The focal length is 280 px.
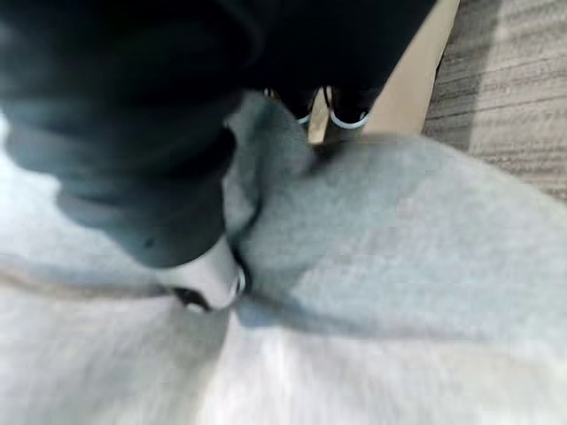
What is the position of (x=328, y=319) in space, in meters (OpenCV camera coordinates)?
(0.025, 0.040, 0.120)

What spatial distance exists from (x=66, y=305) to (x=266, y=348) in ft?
0.281

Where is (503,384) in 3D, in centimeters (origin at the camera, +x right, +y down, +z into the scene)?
(7.8, 5.3, 9.2)

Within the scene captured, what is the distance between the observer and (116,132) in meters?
0.067

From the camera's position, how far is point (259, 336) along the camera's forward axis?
0.125 metres

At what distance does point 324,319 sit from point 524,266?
0.259 ft

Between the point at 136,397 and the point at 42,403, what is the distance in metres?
0.037

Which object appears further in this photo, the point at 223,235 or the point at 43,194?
the point at 43,194

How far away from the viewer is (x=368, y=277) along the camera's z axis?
118 millimetres

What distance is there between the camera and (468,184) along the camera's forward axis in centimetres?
12.0

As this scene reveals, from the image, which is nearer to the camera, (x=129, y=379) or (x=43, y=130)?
(x=43, y=130)

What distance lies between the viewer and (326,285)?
12.2 cm

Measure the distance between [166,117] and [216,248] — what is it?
5.4cm

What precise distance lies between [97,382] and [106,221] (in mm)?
65

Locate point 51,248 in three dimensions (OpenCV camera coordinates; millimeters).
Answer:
(-91, 9, 117)

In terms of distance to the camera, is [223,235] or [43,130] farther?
[223,235]

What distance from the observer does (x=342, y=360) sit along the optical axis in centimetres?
10.9

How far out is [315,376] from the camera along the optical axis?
0.105 m

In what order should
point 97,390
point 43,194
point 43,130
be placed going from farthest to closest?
point 43,194 > point 97,390 > point 43,130

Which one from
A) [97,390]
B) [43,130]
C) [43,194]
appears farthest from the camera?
[43,194]

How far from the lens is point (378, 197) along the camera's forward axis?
12.6 cm

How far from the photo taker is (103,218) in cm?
8.5

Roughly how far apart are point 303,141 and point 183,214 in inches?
2.90
